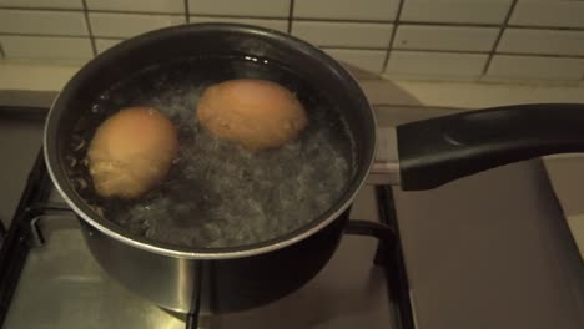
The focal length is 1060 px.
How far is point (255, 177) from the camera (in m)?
0.535
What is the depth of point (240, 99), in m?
0.549
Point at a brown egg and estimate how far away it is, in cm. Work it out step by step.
Pixel: (251, 112)
Edges: (199, 105), (306, 121)
Size in pixels = sqrt((306 - 199)^2 + (121 - 105)^2) = 108 px
Physical size ≈ 5.6 cm
Depth = focal length * physical size / size in pixels = 1060 * 5.6 / 108 = 55.0 cm
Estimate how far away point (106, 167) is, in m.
0.520
